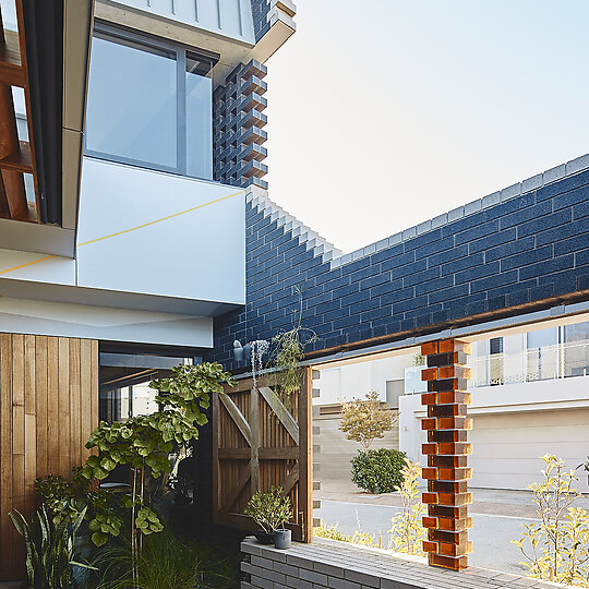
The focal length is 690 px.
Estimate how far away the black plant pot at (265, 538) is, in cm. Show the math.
Edge pixels: (255, 537), (273, 537)
Actual size ≈ 17.9 cm
Size in the image = 273 - 255 = 18 px
Distance = focal length × actual size / size in the image = 690 × 17.9 / 18 = 686.2 cm
